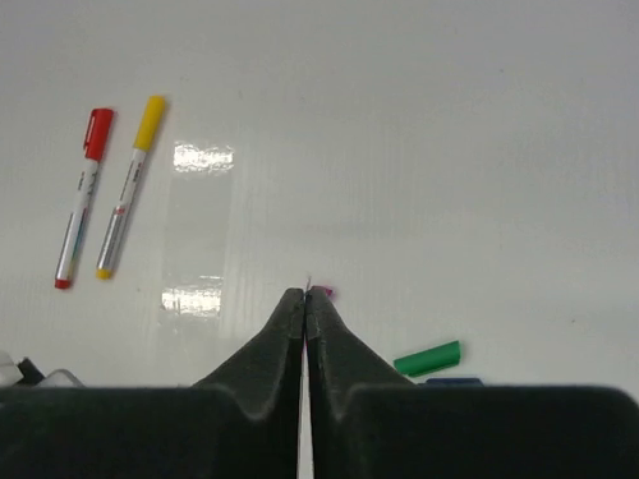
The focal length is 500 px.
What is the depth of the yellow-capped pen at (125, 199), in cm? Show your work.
Actual span ≈ 14.1 cm
Edges: (101, 277), (159, 96)
Span in pixels = √((159 − 101)² + (277 − 96)²) = 190 px
Depth = focal length × actual span / span in pixels = 500 × 14.1 / 190 = 37.1 cm
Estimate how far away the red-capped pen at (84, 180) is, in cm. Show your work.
Actual span ≈ 13.9 cm
Edges: (58, 288), (103, 109)
Span in pixels = √((103 − 58)² + (288 − 109)²) = 185 px
Depth = focal length × actual span / span in pixels = 500 × 13.9 / 185 = 37.6 cm
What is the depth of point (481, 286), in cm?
31.2
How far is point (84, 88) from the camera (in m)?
0.397
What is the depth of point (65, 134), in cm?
39.6
